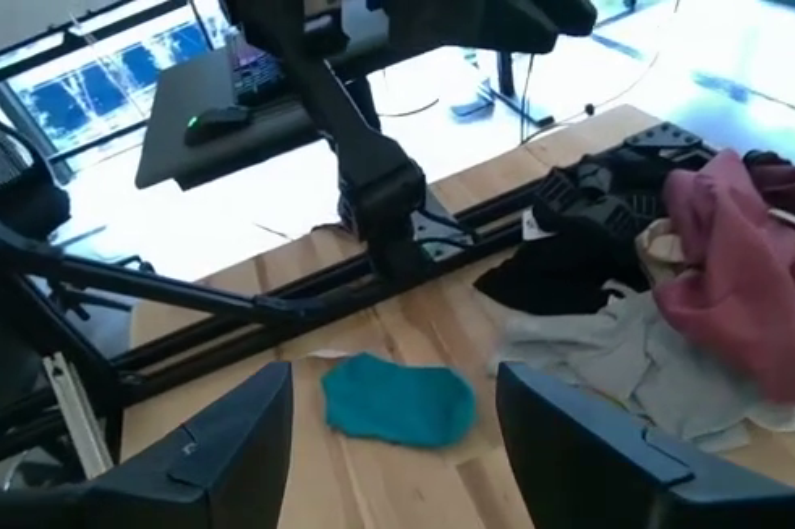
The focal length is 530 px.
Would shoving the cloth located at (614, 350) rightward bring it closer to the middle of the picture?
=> no
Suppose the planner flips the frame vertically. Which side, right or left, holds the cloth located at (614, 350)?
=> right
